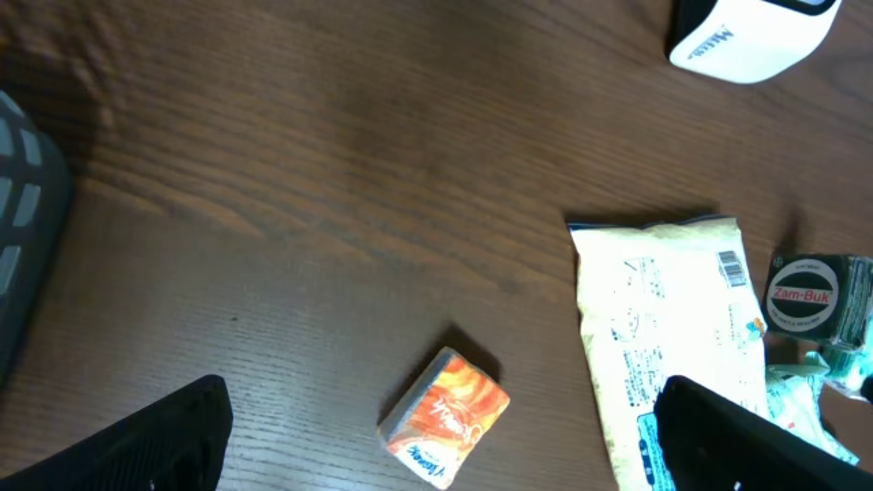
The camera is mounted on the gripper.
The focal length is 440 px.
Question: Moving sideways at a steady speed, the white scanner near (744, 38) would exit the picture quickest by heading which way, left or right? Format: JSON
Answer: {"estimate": "right"}

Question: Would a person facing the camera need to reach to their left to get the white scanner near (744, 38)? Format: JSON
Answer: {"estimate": "yes"}

